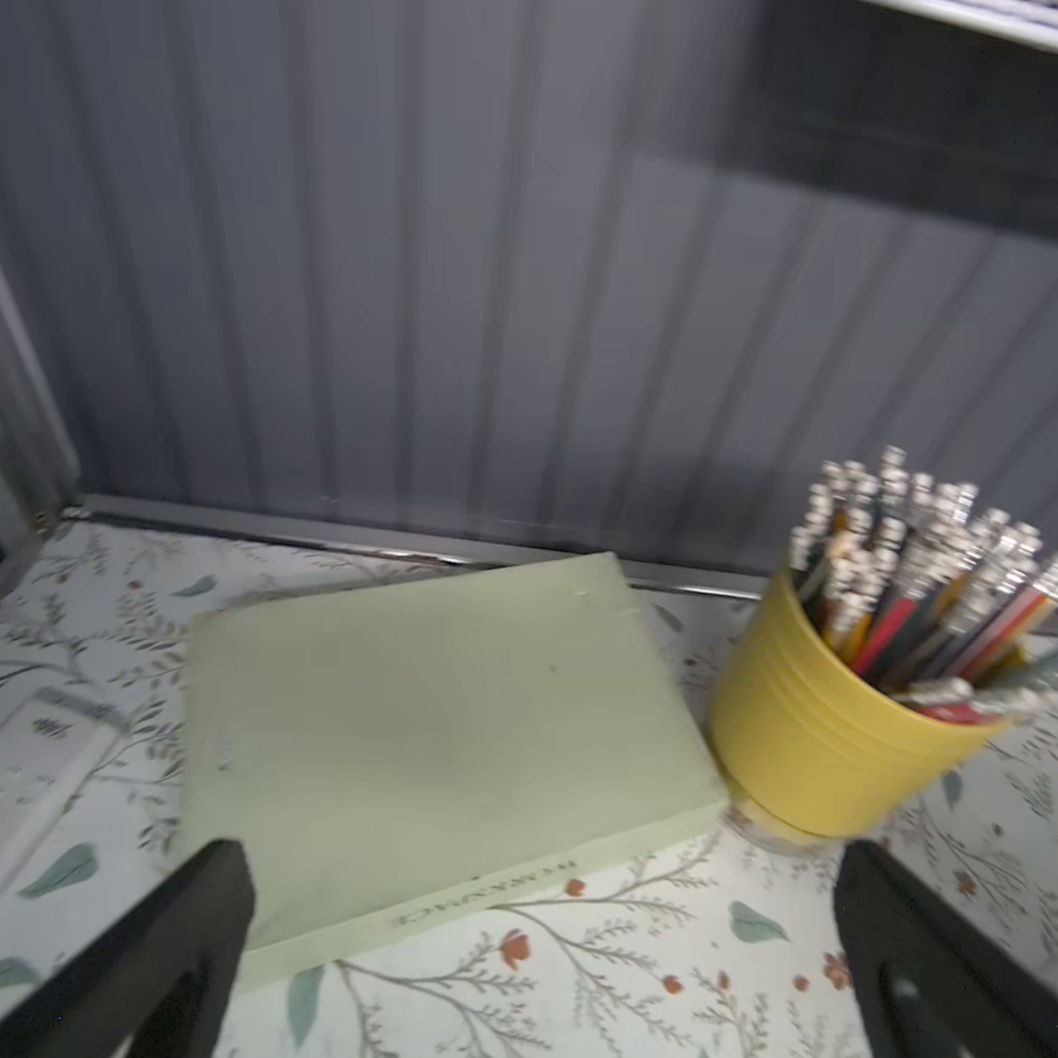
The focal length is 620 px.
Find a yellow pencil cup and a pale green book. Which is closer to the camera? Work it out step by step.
Yellow pencil cup: pixel (830, 753), depth ~ 28.4 cm
Pale green book: pixel (445, 744), depth ~ 33.1 cm
Depths: 28.4 < 33.1
Closer: yellow pencil cup
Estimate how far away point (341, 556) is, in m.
0.460
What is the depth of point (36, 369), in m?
0.418
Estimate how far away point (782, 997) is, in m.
0.312
